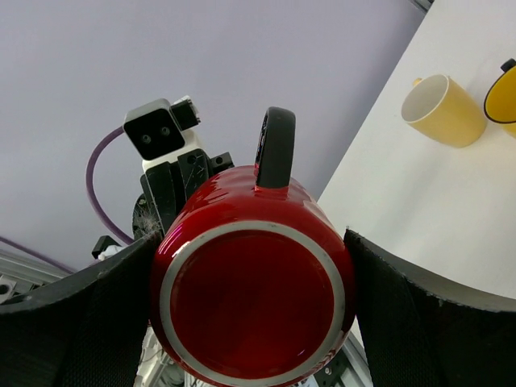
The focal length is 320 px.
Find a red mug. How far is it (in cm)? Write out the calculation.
Position in the image: (253, 282)
Edge pixels: (151, 297), (331, 226)
Apparent span = √((331 - 151)² + (297 - 226)²) = 193 px
Actual span ≈ 6.8 cm
Depth = focal length · actual span / apparent span = 320 · 6.8 / 193 = 11.3 cm
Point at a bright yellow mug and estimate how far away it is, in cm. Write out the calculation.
Position in the image: (438, 108)
Edge pixels: (412, 89), (480, 135)
Apparent span = √((480 - 412)² + (135 - 89)²) = 82 px
Actual span ≈ 11.9 cm
Depth = focal length · actual span / apparent span = 320 · 11.9 / 82 = 46.4 cm
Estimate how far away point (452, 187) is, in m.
0.467
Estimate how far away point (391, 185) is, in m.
0.588
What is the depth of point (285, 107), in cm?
78.8
